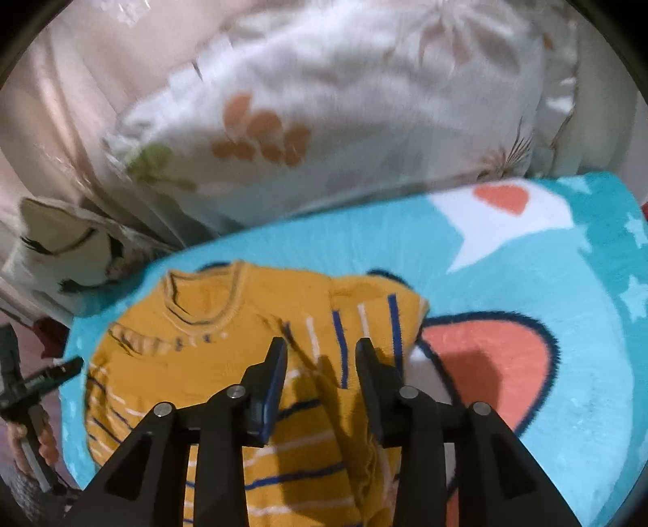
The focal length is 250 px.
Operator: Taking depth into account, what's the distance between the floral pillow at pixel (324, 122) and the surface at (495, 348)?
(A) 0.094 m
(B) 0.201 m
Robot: B
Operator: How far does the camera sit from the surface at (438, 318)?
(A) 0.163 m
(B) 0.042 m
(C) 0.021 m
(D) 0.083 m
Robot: A
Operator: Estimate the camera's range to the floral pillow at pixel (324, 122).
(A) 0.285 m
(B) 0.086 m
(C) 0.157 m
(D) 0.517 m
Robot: C
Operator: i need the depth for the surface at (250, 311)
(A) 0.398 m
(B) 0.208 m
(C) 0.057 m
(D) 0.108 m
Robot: B
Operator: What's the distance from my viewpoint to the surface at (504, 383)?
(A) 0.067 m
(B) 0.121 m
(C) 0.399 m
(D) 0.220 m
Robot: B
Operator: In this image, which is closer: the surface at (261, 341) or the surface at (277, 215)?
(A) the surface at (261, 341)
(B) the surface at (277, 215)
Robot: A
